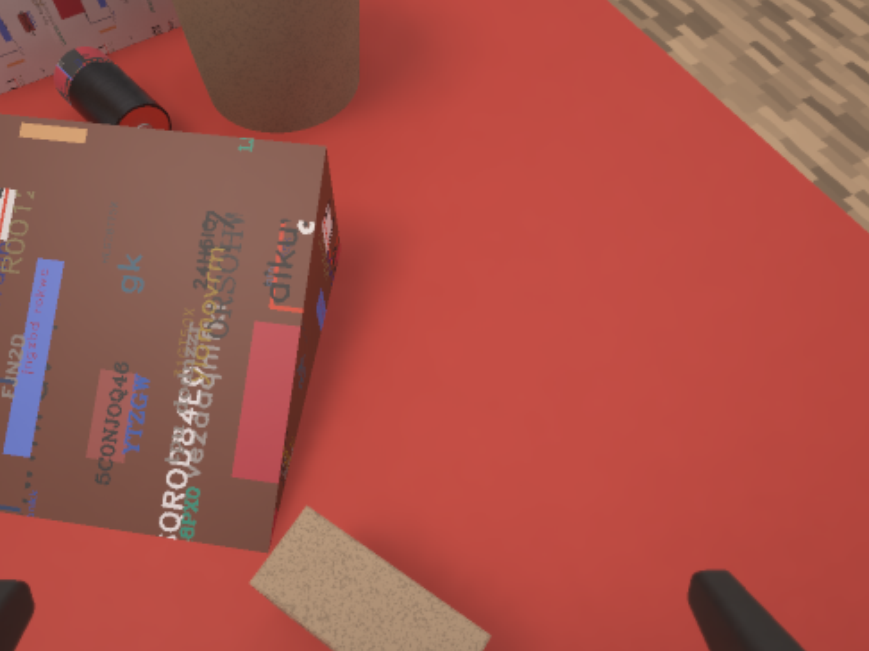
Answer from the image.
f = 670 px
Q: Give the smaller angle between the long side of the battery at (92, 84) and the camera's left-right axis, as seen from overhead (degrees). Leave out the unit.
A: 46
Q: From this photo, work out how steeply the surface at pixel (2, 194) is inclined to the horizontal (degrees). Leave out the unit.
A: 25
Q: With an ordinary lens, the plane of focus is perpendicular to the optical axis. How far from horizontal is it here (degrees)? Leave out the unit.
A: 30
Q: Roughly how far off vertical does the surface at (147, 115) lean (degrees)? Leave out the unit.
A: 2
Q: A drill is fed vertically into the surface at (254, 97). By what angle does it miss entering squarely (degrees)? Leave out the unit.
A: 86
